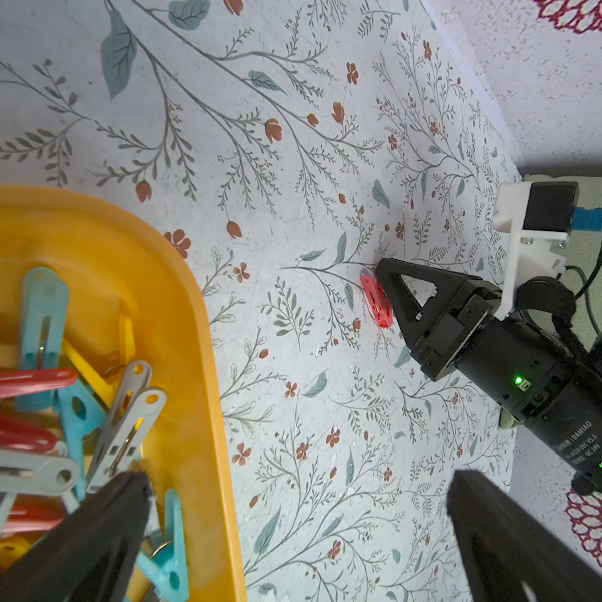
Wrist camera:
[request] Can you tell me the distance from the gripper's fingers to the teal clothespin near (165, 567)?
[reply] It measures 128 mm.
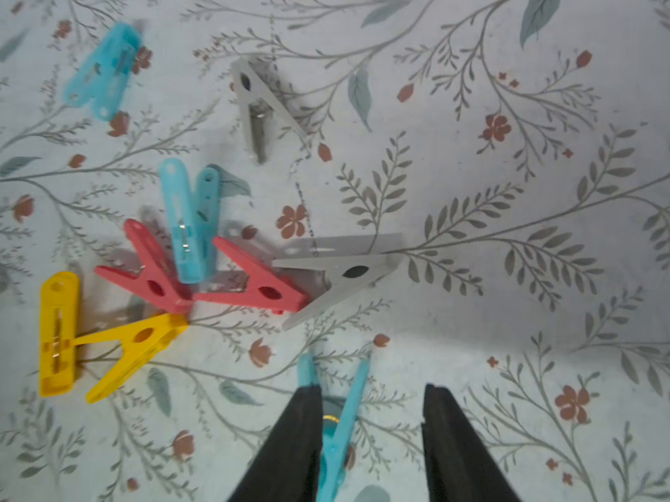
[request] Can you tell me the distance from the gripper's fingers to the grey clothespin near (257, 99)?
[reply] It measures 147 mm.
